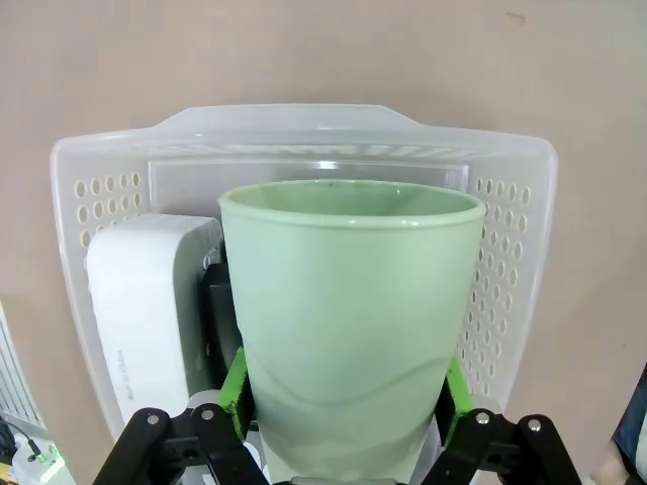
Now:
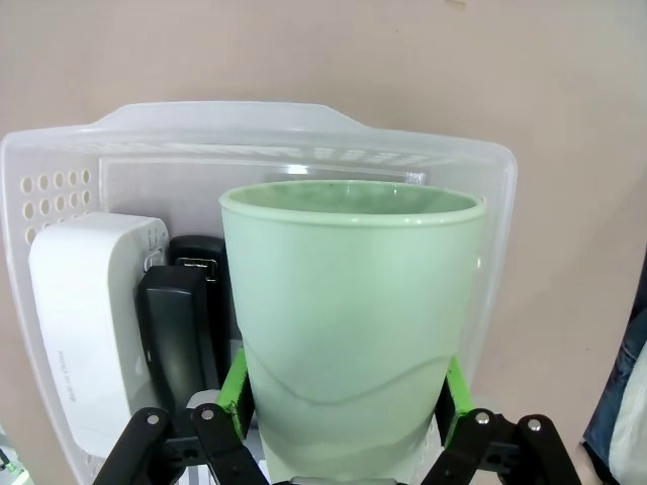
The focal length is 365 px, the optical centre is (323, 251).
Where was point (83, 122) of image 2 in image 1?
[130, 124]
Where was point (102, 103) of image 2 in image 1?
[150, 105]
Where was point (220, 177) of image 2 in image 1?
[274, 177]
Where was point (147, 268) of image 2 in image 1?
[206, 266]
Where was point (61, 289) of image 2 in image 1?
[122, 290]
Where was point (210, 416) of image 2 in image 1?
on the gripper
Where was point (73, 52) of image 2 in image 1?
[115, 54]
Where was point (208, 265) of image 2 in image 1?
hidden
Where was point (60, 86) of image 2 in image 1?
[103, 88]
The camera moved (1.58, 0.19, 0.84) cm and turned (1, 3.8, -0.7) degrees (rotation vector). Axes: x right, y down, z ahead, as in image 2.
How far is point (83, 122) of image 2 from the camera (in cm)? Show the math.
Match in image 1: (130, 124)
Lens distortion: too large to triangulate
Estimated depth ≈ 18.2 cm
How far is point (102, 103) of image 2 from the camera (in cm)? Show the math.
Match in image 1: (150, 105)
Lens distortion: too large to triangulate
Estimated depth ≈ 17.9 cm
